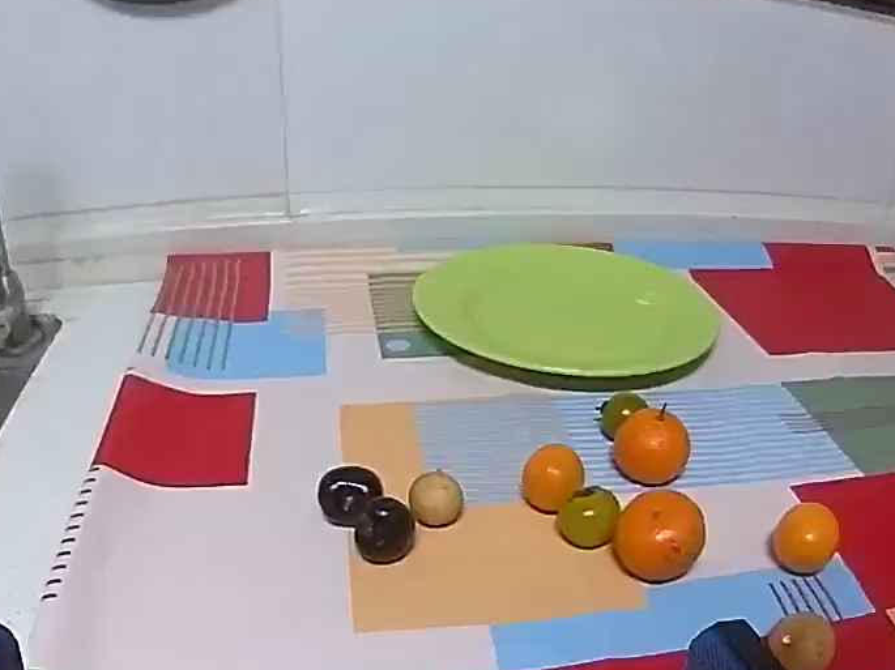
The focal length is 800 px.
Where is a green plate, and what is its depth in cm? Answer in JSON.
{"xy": [533, 308], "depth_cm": 58.1}
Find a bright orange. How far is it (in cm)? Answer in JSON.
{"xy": [657, 545], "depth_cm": 32.6}
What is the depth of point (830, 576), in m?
0.33
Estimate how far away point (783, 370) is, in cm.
50.3
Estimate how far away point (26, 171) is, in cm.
62.8
